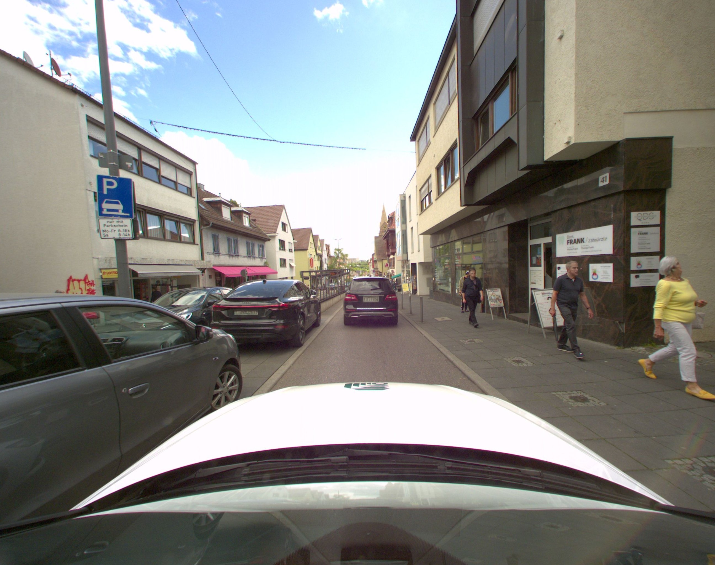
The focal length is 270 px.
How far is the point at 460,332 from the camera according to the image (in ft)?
24.2

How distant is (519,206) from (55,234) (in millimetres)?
19215

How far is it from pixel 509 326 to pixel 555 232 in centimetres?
272

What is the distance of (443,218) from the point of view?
1241 cm

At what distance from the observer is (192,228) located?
64.7 ft

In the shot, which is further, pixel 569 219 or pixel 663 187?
pixel 569 219

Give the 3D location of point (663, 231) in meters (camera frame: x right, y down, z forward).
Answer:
(5.46, -0.89, 4.86)

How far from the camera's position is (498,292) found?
9.03m

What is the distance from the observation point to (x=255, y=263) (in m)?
29.9

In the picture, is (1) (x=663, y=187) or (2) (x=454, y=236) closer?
(1) (x=663, y=187)

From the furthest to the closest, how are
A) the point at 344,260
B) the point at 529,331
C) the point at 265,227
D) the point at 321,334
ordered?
1. the point at 344,260
2. the point at 265,227
3. the point at 321,334
4. the point at 529,331

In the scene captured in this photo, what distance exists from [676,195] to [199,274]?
20273 millimetres

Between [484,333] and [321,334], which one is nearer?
[484,333]

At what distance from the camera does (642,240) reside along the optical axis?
4864 mm

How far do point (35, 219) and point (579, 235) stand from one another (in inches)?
815

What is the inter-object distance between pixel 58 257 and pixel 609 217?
2000cm

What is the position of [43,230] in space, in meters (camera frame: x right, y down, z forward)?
(-14.61, -2.28, 12.26)

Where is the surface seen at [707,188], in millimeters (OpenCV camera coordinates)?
(6193, -1640, 4803)

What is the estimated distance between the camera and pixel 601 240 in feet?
17.2

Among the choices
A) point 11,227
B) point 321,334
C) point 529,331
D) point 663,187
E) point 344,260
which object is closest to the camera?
point 663,187

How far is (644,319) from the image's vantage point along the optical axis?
11.1 ft

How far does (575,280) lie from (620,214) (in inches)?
55.0

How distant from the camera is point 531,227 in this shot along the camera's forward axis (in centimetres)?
856
